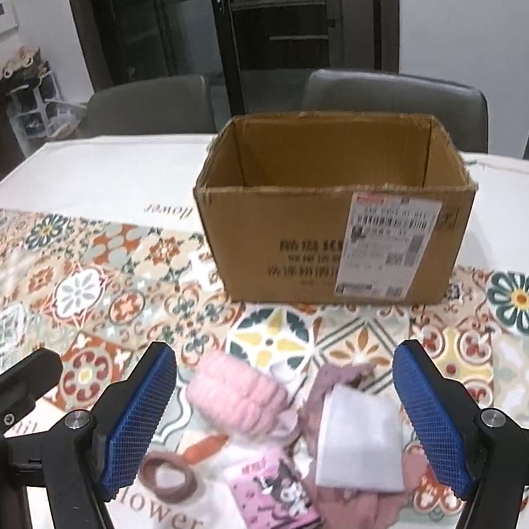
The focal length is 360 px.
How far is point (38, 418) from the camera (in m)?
0.290
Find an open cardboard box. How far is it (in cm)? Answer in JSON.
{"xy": [337, 221], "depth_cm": 28.7}
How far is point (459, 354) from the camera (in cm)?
31.1
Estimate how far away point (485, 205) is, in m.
0.470
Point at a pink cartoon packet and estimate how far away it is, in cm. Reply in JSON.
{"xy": [272, 495], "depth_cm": 21.5}
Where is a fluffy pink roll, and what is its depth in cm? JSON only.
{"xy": [235, 393], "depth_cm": 25.2}
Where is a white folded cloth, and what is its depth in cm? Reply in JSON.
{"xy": [357, 439], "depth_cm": 23.9}
